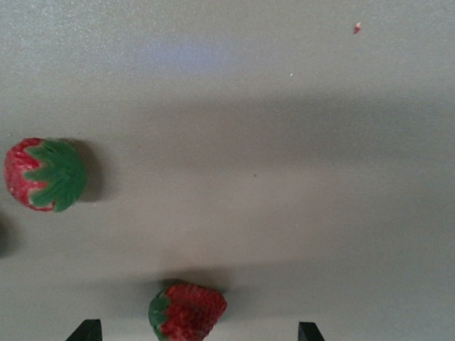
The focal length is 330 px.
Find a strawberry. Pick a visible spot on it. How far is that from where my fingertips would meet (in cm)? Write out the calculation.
Where the fingertips would meet: at (203, 328), depth ≈ 16.4 cm
Strawberry: at (185, 311), depth ≈ 16.3 cm
Forward = object depth - fingertip depth = 16.3 - 16.4 = -0.1 cm
Right of the fingertips ≈ -0.9 cm
Down from the fingertips ≈ -0.9 cm
Distance = √(forward² + right² + down²) = √((-0.1)² + (-0.9)² + (-0.9)²) = 1.3 cm
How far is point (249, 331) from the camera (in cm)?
19.5
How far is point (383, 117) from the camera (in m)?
0.151
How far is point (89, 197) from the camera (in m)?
0.161
